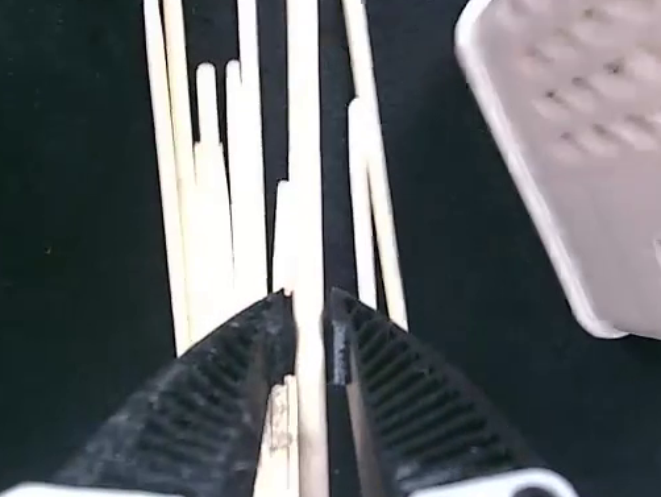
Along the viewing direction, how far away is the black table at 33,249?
Close to 195 mm.
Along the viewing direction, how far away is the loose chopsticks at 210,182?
Close to 204 mm.
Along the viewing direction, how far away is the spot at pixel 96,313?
Close to 199 mm.
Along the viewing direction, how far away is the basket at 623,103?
Close to 165 mm.
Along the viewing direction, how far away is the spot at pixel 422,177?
Close to 218 mm.
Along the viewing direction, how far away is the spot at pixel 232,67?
Close to 204 mm.
